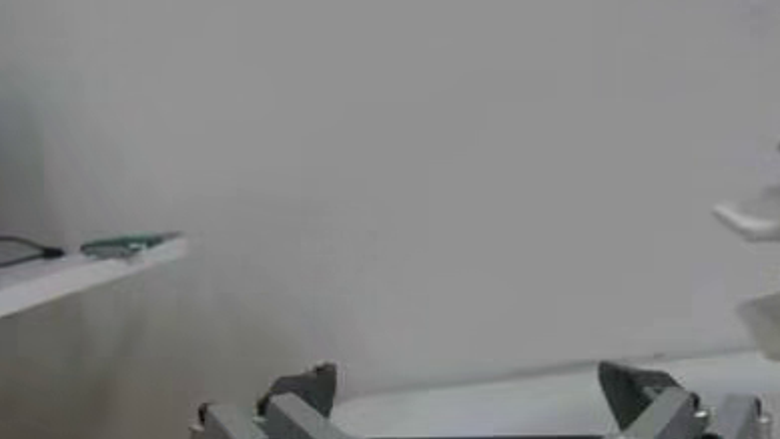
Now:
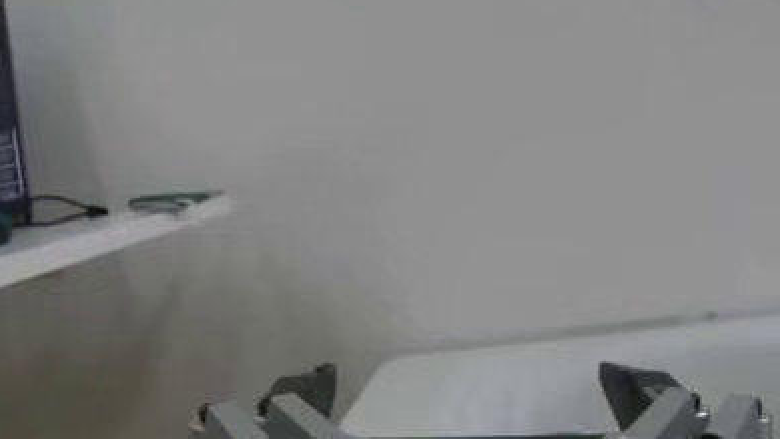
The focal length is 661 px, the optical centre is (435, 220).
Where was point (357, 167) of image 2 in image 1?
[315, 209]
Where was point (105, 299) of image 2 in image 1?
[60, 339]
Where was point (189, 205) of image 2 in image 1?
[142, 249]
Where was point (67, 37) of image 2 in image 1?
[28, 77]
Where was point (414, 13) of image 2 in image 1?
[371, 59]
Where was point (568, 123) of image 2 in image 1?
[520, 168]
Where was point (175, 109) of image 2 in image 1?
[135, 150]
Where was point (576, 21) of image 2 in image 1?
[527, 70]
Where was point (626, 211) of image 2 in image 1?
[577, 253]
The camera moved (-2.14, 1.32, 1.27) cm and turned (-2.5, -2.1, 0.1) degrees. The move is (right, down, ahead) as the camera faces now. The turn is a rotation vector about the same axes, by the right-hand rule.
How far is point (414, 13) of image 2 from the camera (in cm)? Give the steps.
In image 1: (371, 59)
Lens distortion: small
Without the rotation = (371, 59) rotated by (2.5, 2.1, -0.1) degrees = (394, 29)
Parallax in x = 394 − 414 = -20 px
Pixels from centre = 394 − 435 = -41 px
Depth = (focal length × move right − pixels from centre × move ahead) ÷ parallax = (661 × (-2.14) − (-41) × 1.27) ÷ (-20) = (-1414.54 − (-52.07)) ÷ (-20) = -1362.47 ÷ (-20) = 68.1 cm
